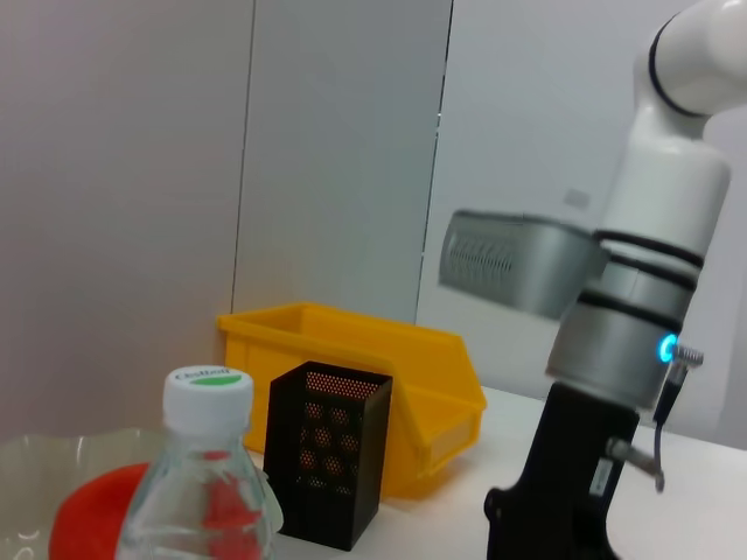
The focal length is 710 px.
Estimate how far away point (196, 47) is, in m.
0.56
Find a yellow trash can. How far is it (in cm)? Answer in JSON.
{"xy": [362, 366], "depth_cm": 56.8}
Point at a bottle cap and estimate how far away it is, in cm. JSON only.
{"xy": [209, 391], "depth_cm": 24.7}
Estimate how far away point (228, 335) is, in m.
0.64
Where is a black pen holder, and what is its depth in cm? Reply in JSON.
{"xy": [323, 468], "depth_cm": 49.5}
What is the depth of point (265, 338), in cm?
61.8
